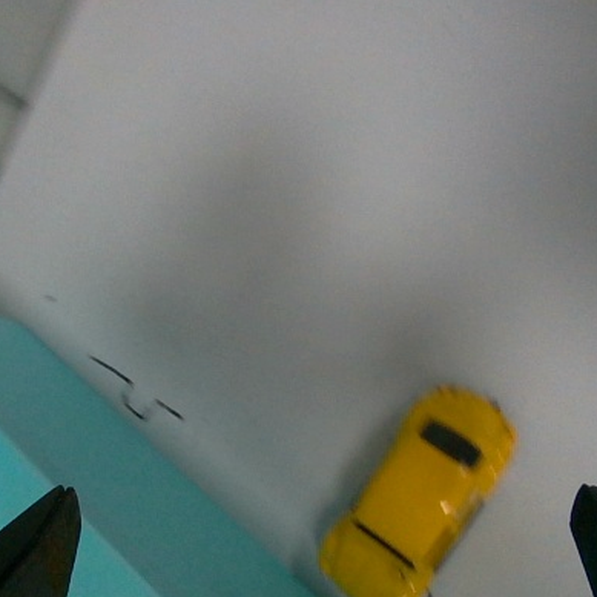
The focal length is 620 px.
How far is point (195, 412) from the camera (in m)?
0.33
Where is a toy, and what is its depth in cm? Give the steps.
Position in the image: (422, 499)
Opposite edges: (374, 470), (464, 529)
Size in pixels = √((464 - 374)² + (529 - 470)²) = 108 px
Physical size ≈ 4.3 cm
Depth = focal length · physical size / size in pixels = 620 · 4.3 / 108 = 24.7 cm
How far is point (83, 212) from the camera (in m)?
0.37
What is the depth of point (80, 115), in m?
0.37
